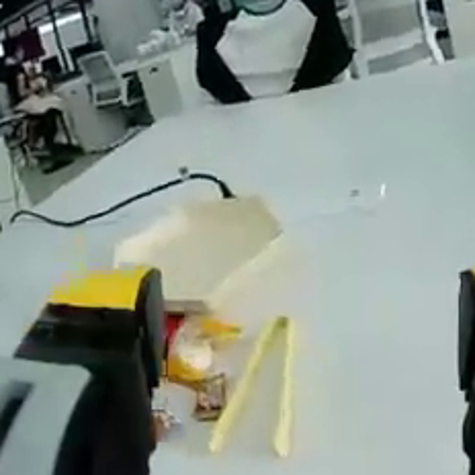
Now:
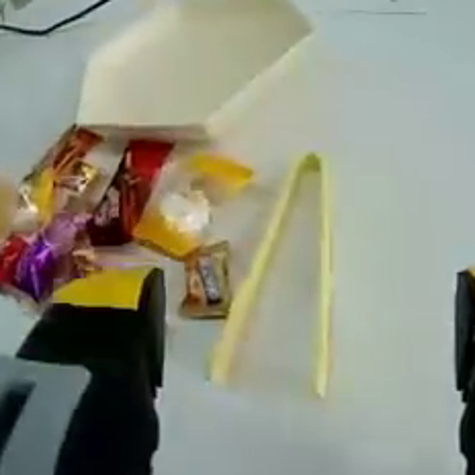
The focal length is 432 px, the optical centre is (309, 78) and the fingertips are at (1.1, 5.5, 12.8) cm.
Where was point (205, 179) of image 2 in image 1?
[208, 334]
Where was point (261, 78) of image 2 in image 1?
[246, 267]
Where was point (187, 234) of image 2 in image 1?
[196, 369]
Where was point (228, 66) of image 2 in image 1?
[222, 259]
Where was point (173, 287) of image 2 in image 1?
[184, 401]
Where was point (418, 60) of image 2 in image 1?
[365, 245]
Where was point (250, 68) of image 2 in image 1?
[238, 260]
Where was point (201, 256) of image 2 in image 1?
[207, 383]
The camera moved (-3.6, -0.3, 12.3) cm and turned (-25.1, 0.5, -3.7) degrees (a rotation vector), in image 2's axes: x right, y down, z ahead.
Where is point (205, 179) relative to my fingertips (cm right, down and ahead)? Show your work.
In image 1: (208, 334)
Lens distortion: too large to triangulate
Depth by eye ≈ 24.9 cm
Right of the camera ≈ -6.2 cm
Down from the camera ≈ 6.0 cm
Offset = (right, down, depth) − fingertips = (-6.2, 6.0, 24.9) − (1.1, 5.5, 12.8) = (-7.3, 0.5, 12.1) cm
Between the fingers? no
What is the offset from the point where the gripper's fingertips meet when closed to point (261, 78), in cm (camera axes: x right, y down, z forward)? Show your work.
In image 1: (246, 267)
Lens distortion: too large to triangulate
Depth by eye ≈ 29.1 cm
Right of the camera = (x − centre x) × depth / focal length = (261 − 309) × 29.1 / 432 = -3.2 cm
Down from the camera = (y − centre y) × depth / focal length = (78 − 78) × 29.1 / 432 = 0.0 cm
Offset = (right, down, depth) − fingertips = (-3.2, 0.0, 29.1) − (1.1, 5.5, 12.8) = (-4.3, -5.5, 16.3) cm
Between the fingers? no
